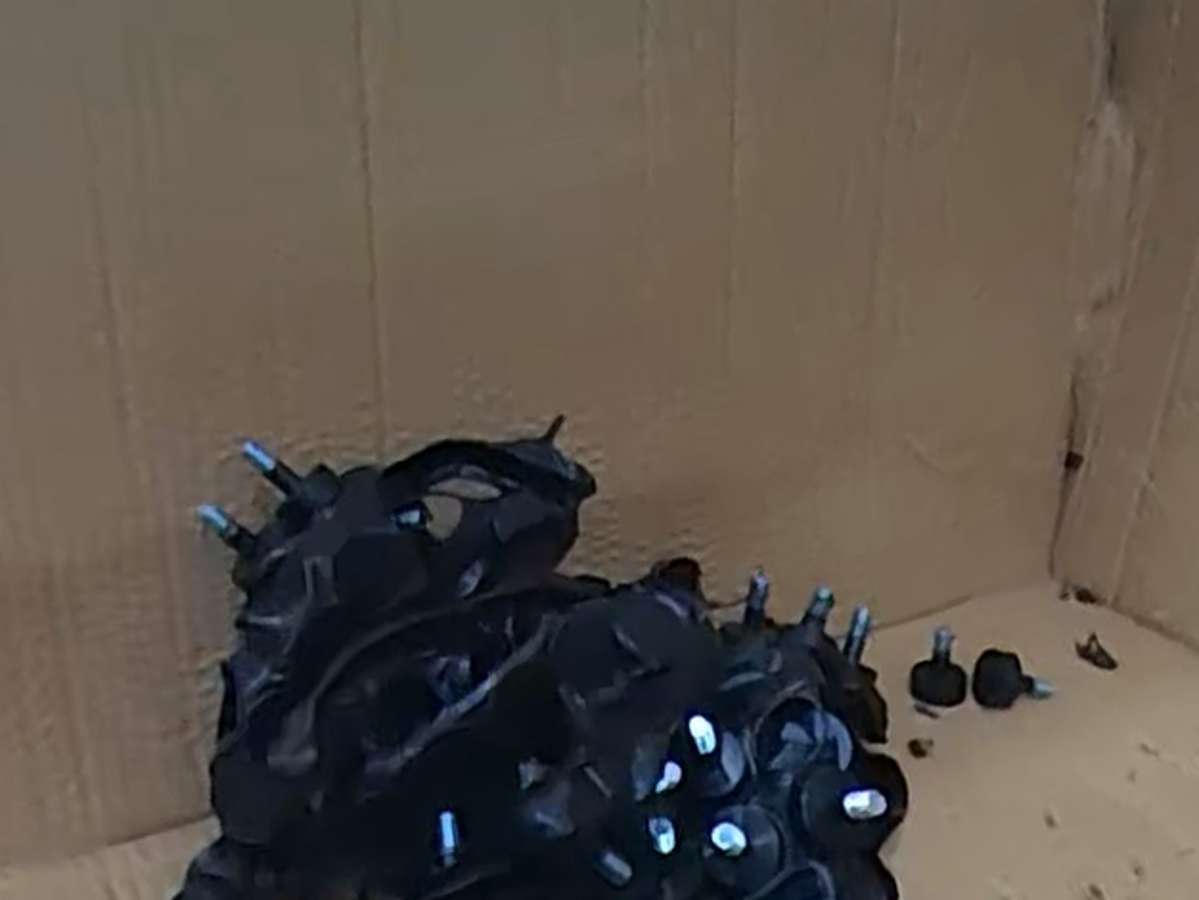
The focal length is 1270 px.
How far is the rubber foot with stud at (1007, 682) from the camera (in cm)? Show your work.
Edge pixels: (971, 688), (1052, 688)
Actual span ≈ 3.6 cm
Span in pixels = 1052 − 971 = 81 px
Distance = focal length × actual span / span in pixels = 1270 × 3.6 / 81 = 56.4 cm
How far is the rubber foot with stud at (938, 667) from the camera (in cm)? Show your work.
Edge pixels: (938, 627), (938, 709)
Actual span ≈ 3.6 cm
Span in pixels = 709 − 627 = 82 px
Distance = focal length × actual span / span in pixels = 1270 × 3.6 / 82 = 55.8 cm
